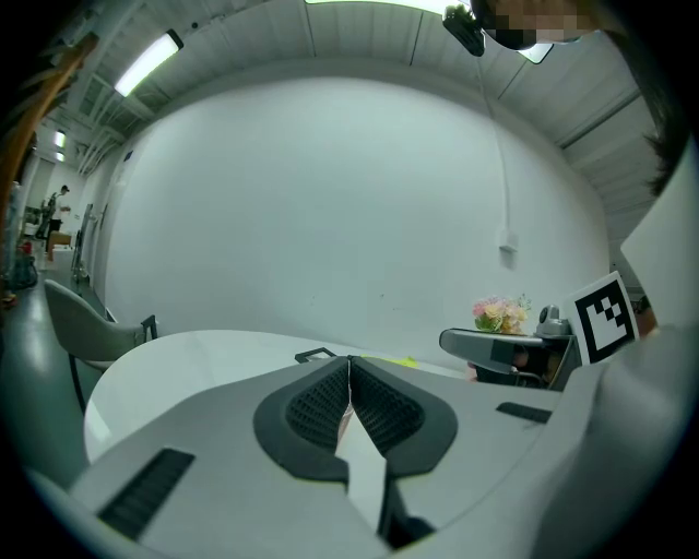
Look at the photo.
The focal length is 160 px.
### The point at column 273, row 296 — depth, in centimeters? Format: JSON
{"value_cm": 62.8}

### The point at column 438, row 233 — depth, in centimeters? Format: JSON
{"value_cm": 61.4}

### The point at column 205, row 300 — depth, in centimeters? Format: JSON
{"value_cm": 64.5}

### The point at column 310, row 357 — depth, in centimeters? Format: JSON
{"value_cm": 44.2}

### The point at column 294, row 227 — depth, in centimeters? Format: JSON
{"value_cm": 63.2}

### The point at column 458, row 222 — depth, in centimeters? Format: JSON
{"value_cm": 61.3}

